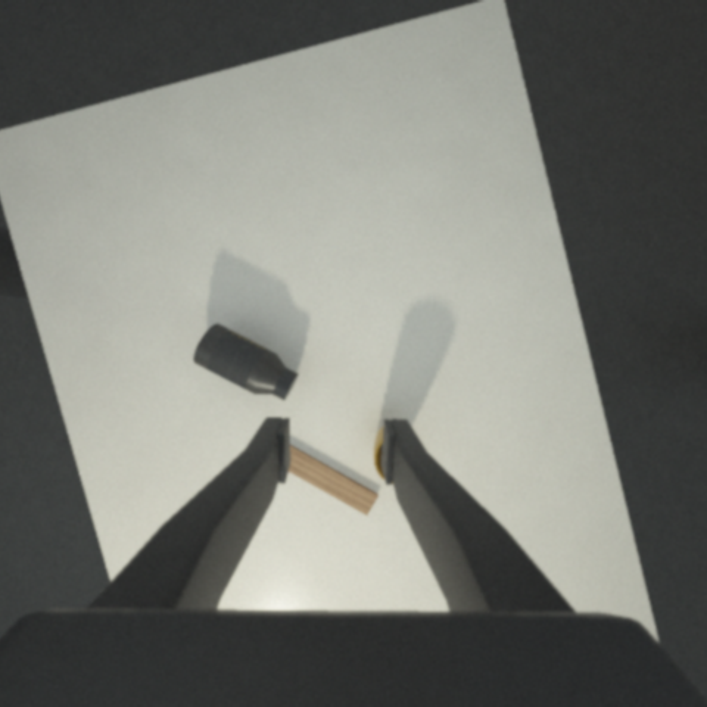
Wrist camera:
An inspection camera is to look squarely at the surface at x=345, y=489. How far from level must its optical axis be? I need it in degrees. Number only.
89
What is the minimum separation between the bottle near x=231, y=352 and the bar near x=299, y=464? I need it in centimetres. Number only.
4.7
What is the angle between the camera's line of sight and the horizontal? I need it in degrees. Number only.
87
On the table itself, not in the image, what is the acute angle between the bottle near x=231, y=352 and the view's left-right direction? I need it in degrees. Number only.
28
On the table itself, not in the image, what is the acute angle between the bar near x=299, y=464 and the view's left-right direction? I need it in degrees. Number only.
30
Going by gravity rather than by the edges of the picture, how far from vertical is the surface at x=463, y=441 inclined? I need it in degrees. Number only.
90
